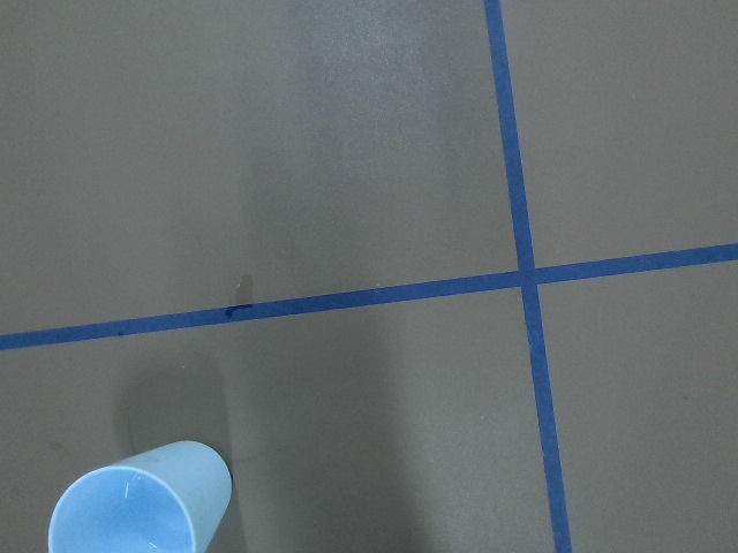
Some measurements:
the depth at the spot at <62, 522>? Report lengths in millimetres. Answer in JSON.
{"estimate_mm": 272}

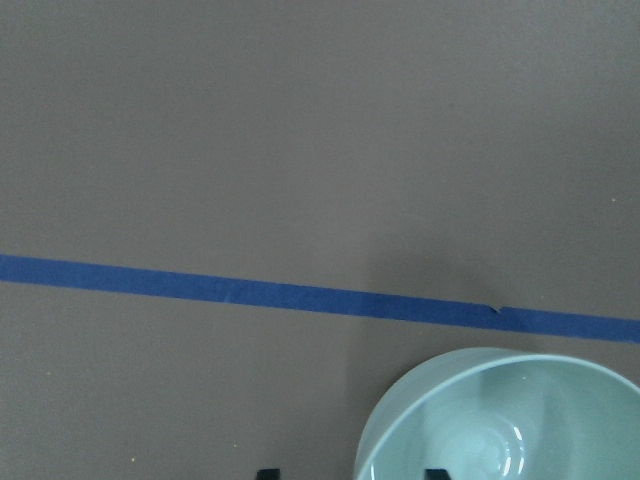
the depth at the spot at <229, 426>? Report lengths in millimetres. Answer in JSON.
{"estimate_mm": 186}

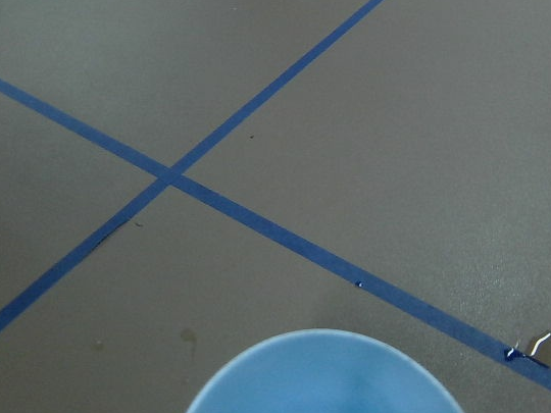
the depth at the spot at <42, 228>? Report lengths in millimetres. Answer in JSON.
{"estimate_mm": 271}

